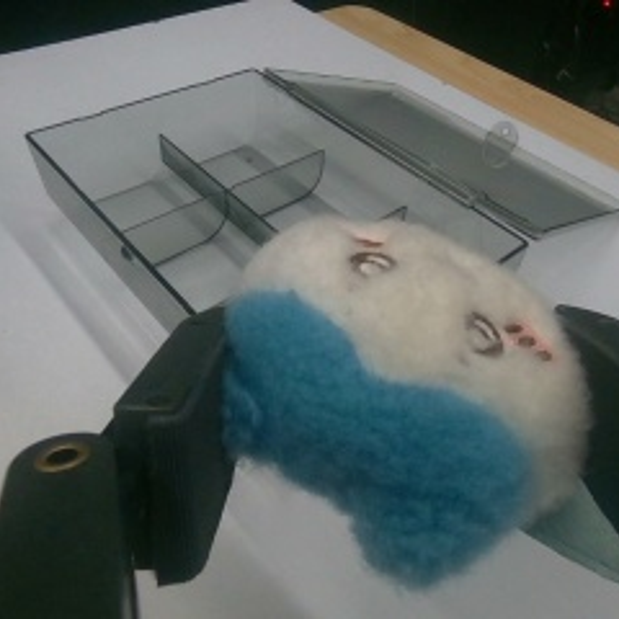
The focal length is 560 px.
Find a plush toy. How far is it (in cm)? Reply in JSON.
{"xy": [406, 385], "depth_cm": 6.5}
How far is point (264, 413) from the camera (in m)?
0.07
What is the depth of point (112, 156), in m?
0.28
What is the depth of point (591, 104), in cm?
191.1
